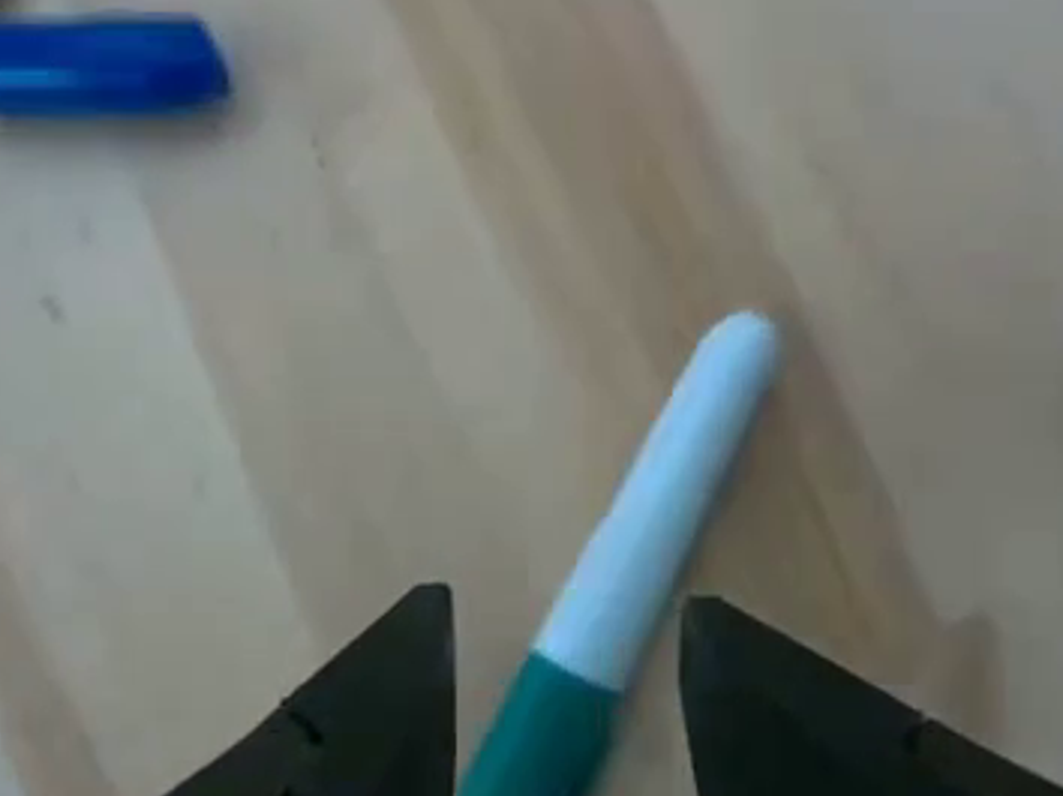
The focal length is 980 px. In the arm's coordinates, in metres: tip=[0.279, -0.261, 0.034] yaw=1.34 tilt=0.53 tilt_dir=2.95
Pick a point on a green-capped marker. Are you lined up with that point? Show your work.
Green-capped marker: at (593, 638)
Where the gripper would land: (572, 637)
Error right in the image: about 0.002 m
Error up in the image: about -0.001 m
Image right, in the arm's axes = (cos(yaw), sin(yaw)) = (cos(1.34), sin(1.34)) = (0.229, 0.973)
Image up, in the arm's axes = (-sin(yaw), cos(yaw)) = (-0.973, 0.229)
Move = error right * image right + error up * image up = 0.002 * (0.229, 0.973) + (-0.001) * (-0.973, 0.229) = (0.001, 0.002) m
Target = tip + move = (0.279, -0.261) + (0.001, 0.002) = (0.280, -0.259) m
Distance to move = sqrt(0.001^2 + 0.002^2) = 0.002 m
Lined up (within 0.02 m)? 0.002 < 0.02, so yes
